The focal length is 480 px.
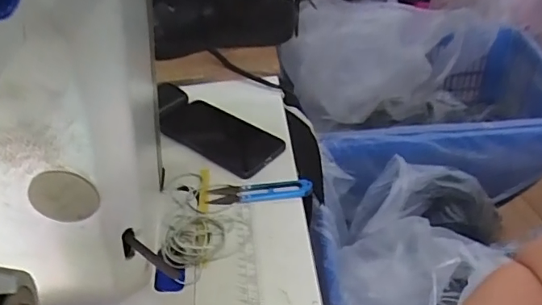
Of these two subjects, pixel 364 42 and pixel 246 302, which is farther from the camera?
pixel 364 42

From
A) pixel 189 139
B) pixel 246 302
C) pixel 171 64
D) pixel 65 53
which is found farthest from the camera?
pixel 171 64

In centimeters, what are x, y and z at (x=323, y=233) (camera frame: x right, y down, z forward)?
(8.1, 12.7, 74.7)

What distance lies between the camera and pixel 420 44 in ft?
3.515

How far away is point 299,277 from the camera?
0.449 m

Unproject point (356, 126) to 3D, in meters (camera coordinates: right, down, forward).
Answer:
(0.195, -0.058, 1.118)

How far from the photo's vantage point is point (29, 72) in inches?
10.78

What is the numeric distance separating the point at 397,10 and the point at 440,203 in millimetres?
446

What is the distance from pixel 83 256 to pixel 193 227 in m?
0.143

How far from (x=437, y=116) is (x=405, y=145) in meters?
0.304

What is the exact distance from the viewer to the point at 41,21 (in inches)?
9.86

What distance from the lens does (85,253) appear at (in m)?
0.374

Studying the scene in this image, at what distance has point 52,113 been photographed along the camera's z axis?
0.294 metres

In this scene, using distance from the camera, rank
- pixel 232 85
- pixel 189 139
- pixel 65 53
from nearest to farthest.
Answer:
pixel 65 53, pixel 189 139, pixel 232 85

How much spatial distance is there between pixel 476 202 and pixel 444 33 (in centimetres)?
41.7

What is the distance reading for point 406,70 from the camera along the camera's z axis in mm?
1091

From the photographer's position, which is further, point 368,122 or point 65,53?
point 368,122

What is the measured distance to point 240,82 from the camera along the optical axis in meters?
0.759

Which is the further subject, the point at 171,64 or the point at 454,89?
the point at 454,89

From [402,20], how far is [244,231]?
2.527 feet

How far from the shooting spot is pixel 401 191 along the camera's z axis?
0.826 meters

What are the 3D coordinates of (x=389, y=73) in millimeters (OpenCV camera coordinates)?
(264, -174, 1104)

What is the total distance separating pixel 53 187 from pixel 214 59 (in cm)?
49.5
